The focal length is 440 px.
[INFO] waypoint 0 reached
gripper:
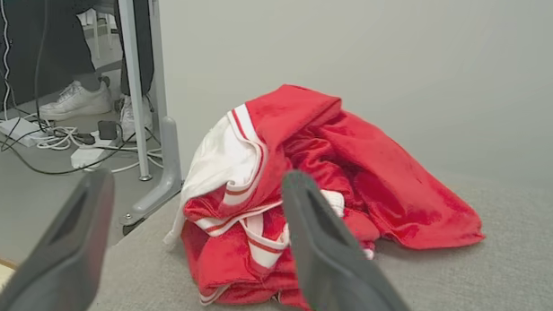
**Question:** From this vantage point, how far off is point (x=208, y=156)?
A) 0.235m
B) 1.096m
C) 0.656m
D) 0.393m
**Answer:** D)

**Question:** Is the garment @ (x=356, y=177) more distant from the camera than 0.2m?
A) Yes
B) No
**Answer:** A)

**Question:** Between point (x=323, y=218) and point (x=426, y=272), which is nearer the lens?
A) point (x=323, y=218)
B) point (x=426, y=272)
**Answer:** A)

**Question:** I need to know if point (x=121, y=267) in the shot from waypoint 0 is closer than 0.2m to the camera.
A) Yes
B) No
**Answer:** B)

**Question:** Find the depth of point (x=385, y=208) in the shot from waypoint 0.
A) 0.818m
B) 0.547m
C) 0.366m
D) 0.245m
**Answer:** C)

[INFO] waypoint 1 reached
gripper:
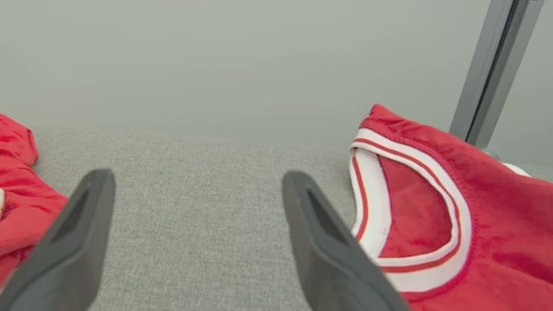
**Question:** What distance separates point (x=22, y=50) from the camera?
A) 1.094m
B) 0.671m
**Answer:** B)

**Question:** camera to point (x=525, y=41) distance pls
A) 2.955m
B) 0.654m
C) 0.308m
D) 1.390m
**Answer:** B)

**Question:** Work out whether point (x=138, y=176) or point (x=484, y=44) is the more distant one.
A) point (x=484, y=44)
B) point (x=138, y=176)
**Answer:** A)

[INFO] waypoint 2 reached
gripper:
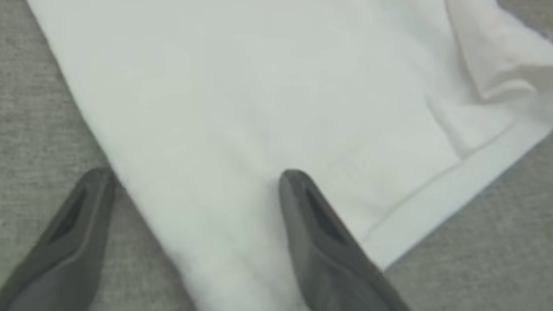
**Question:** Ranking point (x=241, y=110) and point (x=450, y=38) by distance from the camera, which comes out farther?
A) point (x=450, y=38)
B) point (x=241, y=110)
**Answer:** A)

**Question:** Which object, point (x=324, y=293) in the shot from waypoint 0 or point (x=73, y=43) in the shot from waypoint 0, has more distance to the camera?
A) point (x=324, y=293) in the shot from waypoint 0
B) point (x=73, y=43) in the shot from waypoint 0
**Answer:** B)

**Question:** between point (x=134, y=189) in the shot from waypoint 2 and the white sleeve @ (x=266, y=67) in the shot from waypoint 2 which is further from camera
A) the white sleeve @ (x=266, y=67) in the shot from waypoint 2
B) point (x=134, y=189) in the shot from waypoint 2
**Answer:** A)

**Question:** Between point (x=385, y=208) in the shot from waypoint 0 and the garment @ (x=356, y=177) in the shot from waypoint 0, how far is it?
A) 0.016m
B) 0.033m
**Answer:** B)

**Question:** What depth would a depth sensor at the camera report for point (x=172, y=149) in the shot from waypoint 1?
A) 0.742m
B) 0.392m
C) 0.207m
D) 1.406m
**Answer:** B)

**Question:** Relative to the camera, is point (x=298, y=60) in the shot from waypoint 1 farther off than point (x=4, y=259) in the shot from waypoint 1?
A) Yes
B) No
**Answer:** A)

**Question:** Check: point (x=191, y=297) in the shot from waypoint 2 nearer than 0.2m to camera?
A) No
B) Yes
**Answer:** B)

